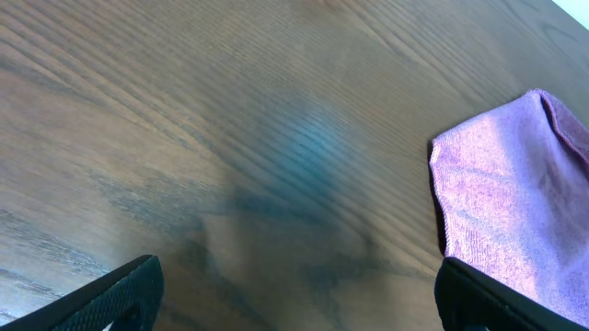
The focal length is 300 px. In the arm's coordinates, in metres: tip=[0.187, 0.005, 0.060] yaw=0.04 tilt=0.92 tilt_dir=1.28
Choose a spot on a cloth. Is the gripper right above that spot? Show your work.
Cloth: pixel (510, 159)
Where the gripper would land: (240, 279)
Error right in the image: about 0.250 m
Error up in the image: about 0.111 m
Image right, in the arm's axes = (cos(yaw), sin(yaw)) = (cos(0.04), sin(0.04)) = (0.999, 0.040)
Image up, in the arm's axes = (-sin(yaw), cos(yaw)) = (-0.040, 0.999)
Move = error right * image right + error up * image up = 0.250 * (0.999, 0.040) + 0.111 * (-0.040, 0.999) = (0.245, 0.121) m
New position = tip + move = (0.187, 0.005) + (0.245, 0.121) = (0.432, 0.126) m
Distance to move = sqrt(0.245^2 + 0.121^2) = 0.273 m
Lined up (within 0.02 m)? 0.273 >= 0.02, so no
